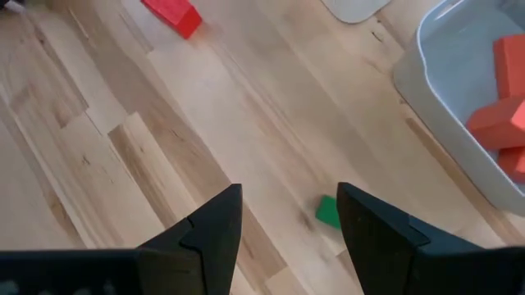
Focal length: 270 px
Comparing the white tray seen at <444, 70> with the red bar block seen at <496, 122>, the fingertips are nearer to the red bar block.
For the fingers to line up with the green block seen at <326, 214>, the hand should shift 46 millimetres to the right.
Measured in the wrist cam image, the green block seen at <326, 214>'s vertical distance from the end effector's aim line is 92 millimetres down.
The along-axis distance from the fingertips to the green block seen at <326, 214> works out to 119 millimetres.
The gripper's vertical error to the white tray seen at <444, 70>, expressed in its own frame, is 37 millimetres up.
